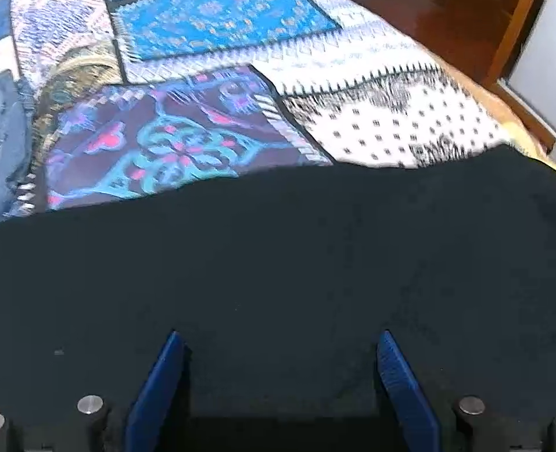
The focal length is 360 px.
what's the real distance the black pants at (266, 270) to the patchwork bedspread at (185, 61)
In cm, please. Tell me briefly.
28.0 cm
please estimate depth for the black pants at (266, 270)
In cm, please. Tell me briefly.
Around 14.8 cm.
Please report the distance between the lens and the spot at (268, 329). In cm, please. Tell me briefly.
The camera is 13.2 cm from the spot at (268, 329).
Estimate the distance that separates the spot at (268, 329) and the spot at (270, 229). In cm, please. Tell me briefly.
Close to 4.9 cm.
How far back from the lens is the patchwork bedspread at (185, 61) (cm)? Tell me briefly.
Somewhere near 33.4 cm.
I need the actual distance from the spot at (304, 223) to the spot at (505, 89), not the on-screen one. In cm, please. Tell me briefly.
Best guess: 140.4 cm.
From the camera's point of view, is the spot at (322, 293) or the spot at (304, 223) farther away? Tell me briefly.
I think the spot at (304, 223).
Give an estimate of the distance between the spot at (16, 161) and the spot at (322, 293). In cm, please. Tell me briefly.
Straight line: 29.6 cm.
